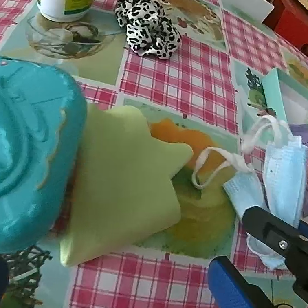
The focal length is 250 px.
The distance of the spotted scrunchie at x=146, y=24 from pixel x=63, y=45 is about 8 cm.
Along the camera's viewing axis, the spotted scrunchie at x=146, y=24 is 22 cm out.
The camera is separated from pixel x=168, y=264 by 17 cm.
From the viewpoint of this photo, pixel x=235, y=283 is 9 cm away.
